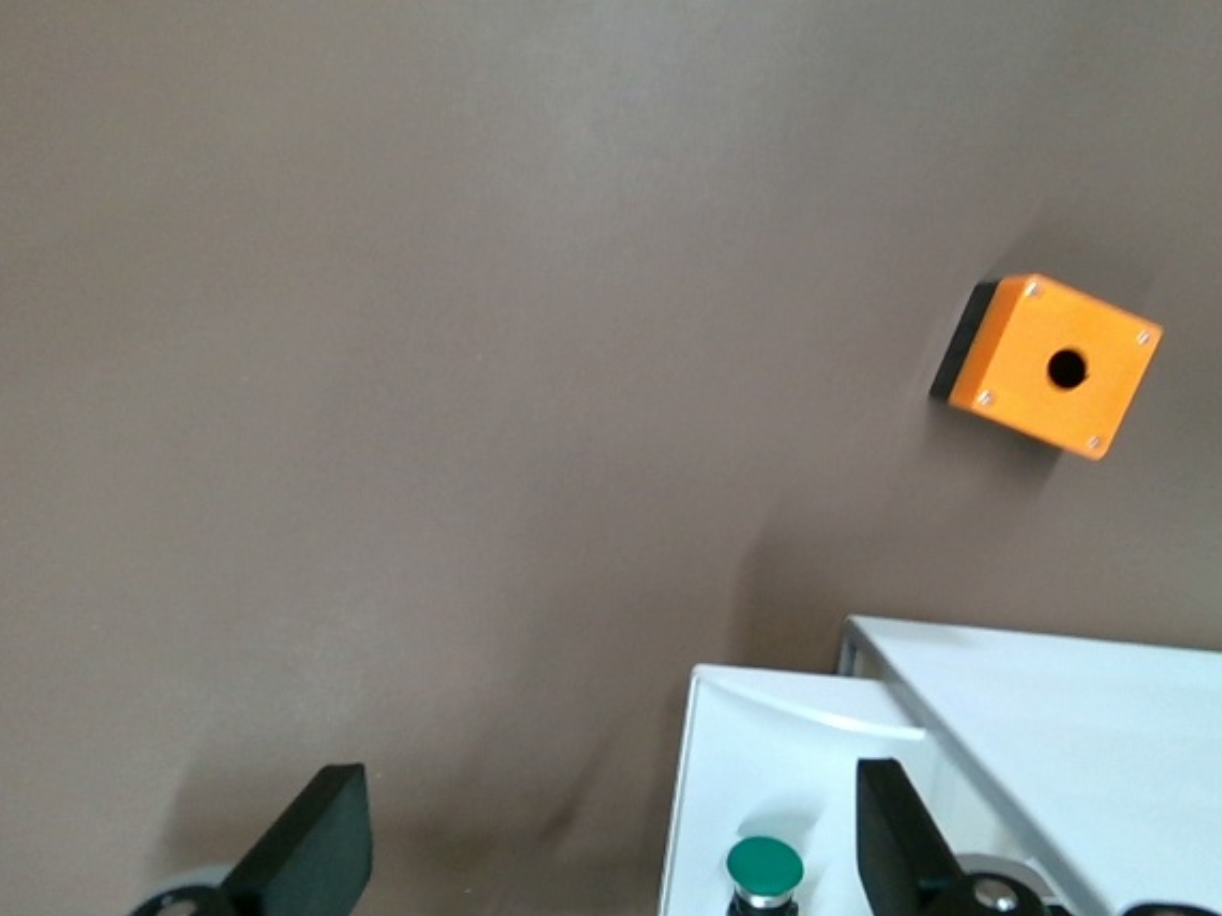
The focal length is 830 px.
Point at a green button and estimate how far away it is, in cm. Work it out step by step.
Position in the image: (762, 865)
Edges: (728, 867), (801, 867)
Size in pixels = 801 − 728 = 73 px
Physical size ≈ 3.8 cm
Distance from the camera = focal length × physical size / size in pixels = 830 × 3.8 / 73 = 43.2 cm
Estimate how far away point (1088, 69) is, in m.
0.450
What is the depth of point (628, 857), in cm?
52.6
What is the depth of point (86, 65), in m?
0.422
